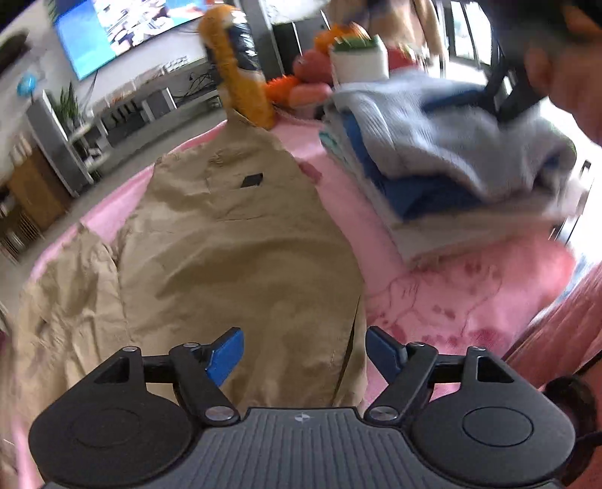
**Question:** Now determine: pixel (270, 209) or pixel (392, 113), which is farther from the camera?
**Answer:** Pixel (270, 209) lies farther out.

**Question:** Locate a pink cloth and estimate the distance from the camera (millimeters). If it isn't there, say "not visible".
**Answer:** (470, 301), 201 millimeters

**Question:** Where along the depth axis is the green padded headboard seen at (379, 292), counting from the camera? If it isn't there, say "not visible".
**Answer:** not visible

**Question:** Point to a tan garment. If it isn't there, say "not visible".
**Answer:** (233, 240)

